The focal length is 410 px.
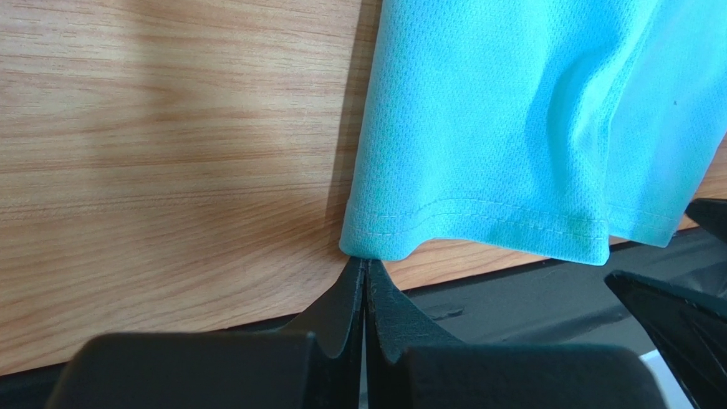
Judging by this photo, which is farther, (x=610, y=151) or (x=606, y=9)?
(x=610, y=151)

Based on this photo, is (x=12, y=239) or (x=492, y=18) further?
(x=492, y=18)

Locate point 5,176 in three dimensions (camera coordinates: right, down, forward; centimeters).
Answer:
(-8.4, -0.7, 9.5)

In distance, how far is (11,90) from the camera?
0.088 meters

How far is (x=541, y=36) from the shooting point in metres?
0.136

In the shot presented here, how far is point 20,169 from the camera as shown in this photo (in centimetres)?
9.5

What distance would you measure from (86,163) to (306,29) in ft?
0.215

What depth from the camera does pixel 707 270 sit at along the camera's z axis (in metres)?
0.301

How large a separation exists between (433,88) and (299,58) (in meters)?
0.042

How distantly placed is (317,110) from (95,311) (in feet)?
0.291

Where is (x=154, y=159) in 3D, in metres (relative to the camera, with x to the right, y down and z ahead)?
(-0.055, -0.012, 0.107)

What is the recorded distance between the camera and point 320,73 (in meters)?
0.115

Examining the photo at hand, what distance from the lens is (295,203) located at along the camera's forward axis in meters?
0.131

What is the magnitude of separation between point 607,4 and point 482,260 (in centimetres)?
10.9

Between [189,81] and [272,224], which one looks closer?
[189,81]

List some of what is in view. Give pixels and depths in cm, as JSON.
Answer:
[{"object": "shirt", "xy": [524, 121], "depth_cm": 14.8}]

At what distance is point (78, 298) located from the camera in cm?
11.5

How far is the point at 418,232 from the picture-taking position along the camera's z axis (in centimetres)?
14.5
